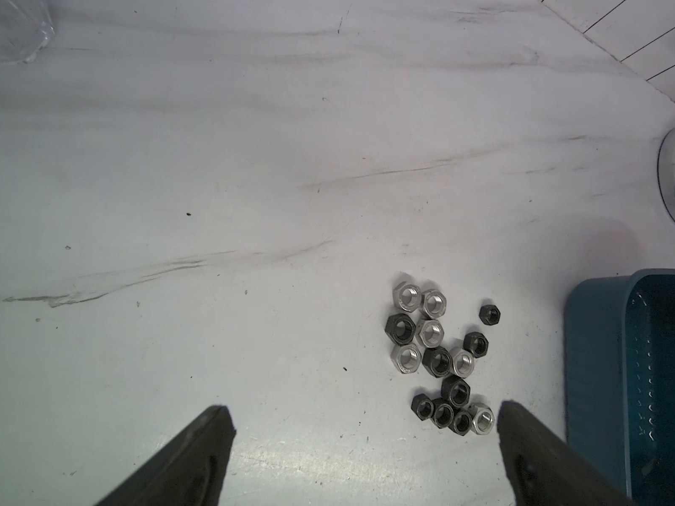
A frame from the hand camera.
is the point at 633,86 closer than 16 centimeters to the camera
no
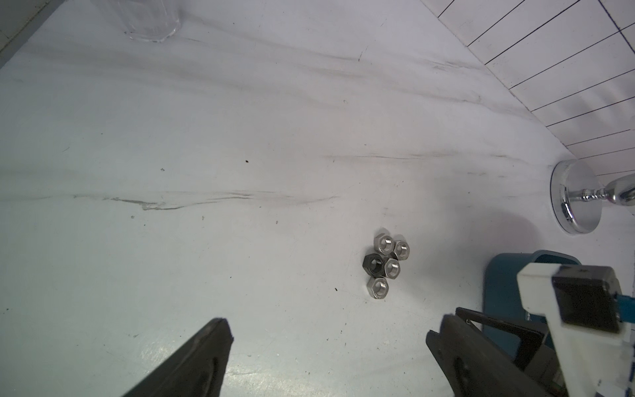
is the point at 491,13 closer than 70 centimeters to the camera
yes
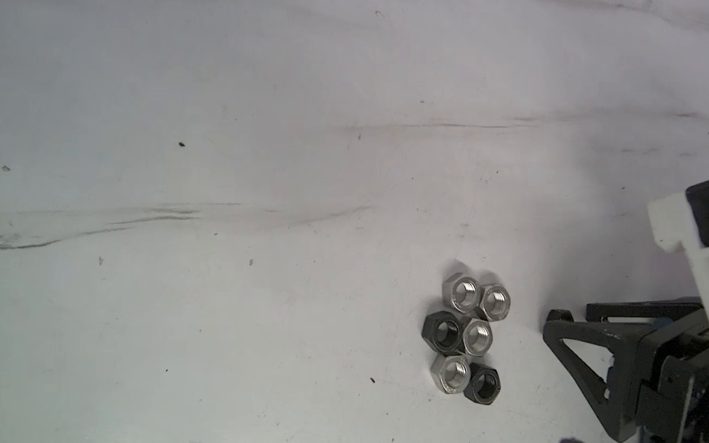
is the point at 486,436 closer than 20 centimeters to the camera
no
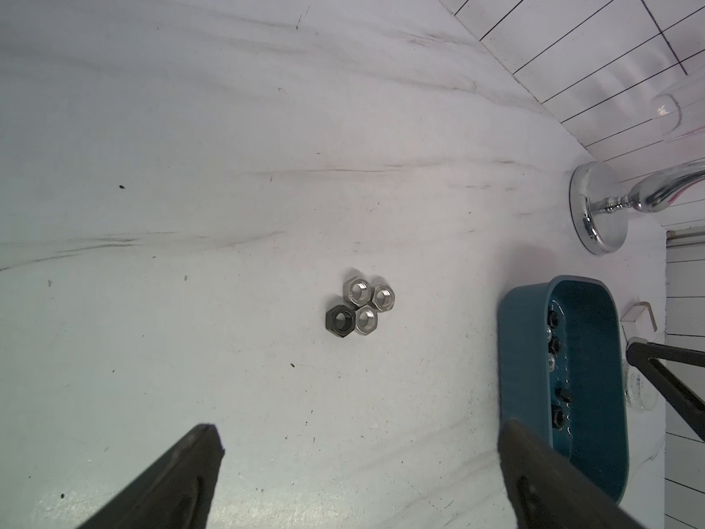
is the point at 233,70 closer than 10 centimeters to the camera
no
